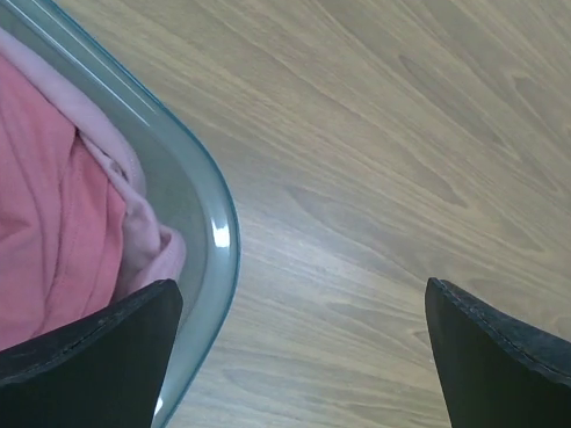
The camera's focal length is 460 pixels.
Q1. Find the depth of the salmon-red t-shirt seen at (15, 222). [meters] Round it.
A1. 0.20 m.

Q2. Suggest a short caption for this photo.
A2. Gripper near a tray of pink fabric

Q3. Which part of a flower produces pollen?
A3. The anther, part of the stamen

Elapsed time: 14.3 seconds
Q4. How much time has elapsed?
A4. The elapsed time is 14.3 seconds.

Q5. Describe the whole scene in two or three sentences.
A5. A wood-grain surface fills most of the view, with a rounded, shiny grey-green tray or container at the left. Folded pink and pale mauve fabric lies inside it. Two dark gripper fingers reach in from the bottom corners.

